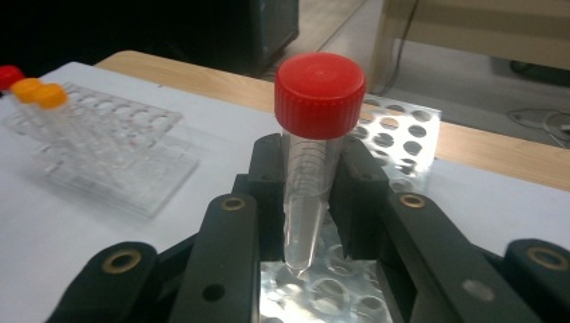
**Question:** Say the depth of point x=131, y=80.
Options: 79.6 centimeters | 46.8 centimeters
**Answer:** 46.8 centimeters

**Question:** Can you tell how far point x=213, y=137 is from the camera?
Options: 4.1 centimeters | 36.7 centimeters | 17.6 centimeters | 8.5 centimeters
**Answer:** 36.7 centimeters

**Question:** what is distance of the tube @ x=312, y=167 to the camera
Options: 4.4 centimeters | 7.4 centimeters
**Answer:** 7.4 centimeters

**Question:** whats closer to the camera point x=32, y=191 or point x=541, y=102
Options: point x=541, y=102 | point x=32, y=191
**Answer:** point x=32, y=191

